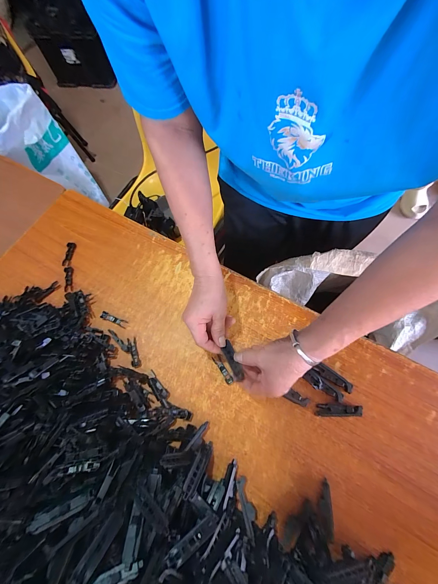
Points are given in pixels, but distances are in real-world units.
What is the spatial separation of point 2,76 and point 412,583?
5.562 ft

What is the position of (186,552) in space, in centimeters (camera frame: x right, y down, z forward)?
(-3.9, 31.1, 30.2)

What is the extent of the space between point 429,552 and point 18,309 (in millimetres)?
767

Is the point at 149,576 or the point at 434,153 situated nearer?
the point at 434,153

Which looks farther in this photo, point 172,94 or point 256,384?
point 256,384

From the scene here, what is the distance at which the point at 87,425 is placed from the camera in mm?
383

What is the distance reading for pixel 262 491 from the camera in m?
0.389

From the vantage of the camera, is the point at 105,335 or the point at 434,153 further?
the point at 105,335

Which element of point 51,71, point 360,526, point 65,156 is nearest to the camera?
point 360,526

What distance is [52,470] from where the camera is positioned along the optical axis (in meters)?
0.339

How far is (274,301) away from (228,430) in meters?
0.242

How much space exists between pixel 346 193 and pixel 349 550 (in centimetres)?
46.9

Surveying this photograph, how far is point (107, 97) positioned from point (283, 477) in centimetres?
215.8

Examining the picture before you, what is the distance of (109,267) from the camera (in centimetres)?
53.3

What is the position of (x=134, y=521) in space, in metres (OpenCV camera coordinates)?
(-0.105, 0.285, 0.314)

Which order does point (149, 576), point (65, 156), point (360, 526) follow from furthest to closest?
point (65, 156), point (360, 526), point (149, 576)

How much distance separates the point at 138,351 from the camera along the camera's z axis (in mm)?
467

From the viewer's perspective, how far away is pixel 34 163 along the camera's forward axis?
2.918 feet

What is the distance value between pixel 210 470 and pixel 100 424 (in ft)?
0.613

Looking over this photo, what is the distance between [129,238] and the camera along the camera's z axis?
0.557m

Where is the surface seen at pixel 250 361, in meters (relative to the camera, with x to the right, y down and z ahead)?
(0.046, 0.103, 0.376)

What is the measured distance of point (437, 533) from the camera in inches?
14.41

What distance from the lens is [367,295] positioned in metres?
0.289
